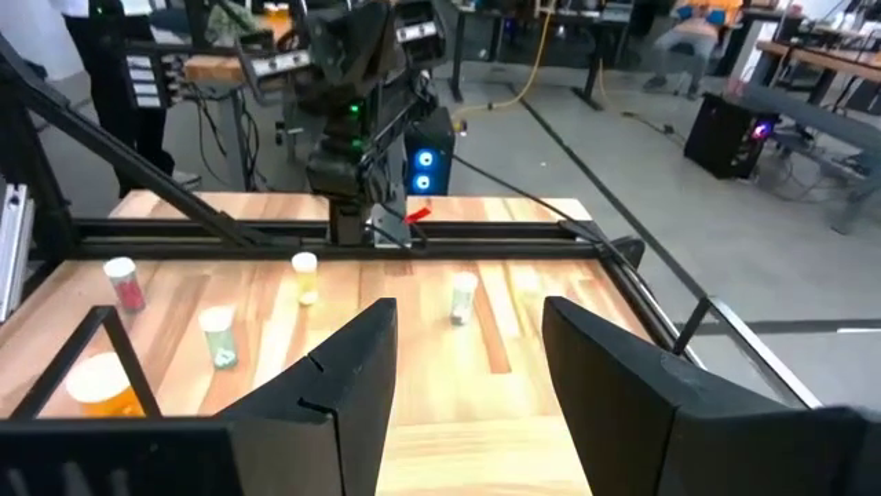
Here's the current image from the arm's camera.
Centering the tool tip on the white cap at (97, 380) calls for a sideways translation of 11.0 in left.
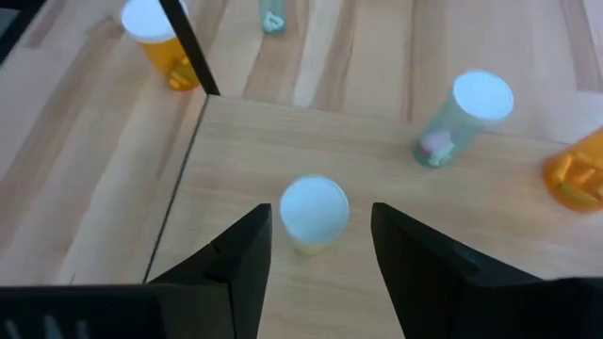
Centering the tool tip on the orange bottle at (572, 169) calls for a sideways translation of 5.7 in right.
